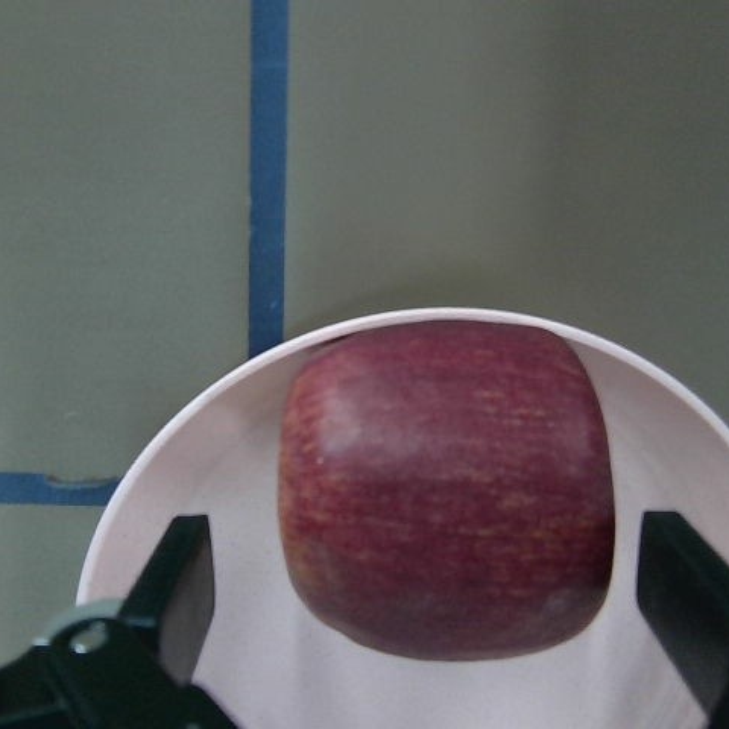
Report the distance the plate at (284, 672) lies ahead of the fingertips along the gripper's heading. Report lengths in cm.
4.1 centimeters.
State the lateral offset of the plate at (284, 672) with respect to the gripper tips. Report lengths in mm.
Left: 39 millimeters.
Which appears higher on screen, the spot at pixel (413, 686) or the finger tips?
The finger tips.
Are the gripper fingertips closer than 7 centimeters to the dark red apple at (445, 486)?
Yes.
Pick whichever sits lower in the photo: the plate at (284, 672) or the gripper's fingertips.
The plate at (284, 672).
